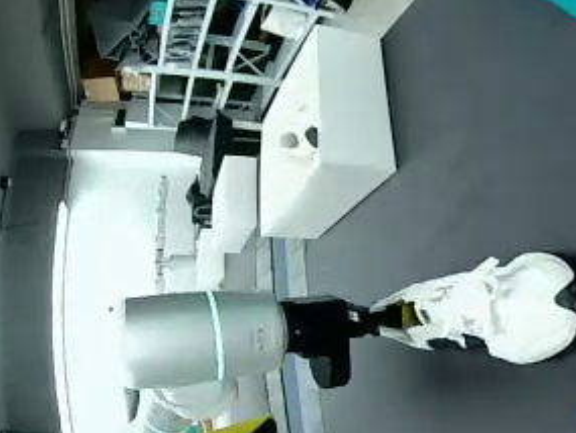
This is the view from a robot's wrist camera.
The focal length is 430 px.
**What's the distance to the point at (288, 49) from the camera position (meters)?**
~4.098m

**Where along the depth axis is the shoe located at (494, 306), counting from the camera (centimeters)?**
~34.5cm

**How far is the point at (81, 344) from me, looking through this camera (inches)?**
~167.7in

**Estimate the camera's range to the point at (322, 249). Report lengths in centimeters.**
~99.5cm

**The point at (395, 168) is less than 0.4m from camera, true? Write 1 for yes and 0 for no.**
0

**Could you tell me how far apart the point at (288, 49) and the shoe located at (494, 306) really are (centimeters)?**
~415.1cm

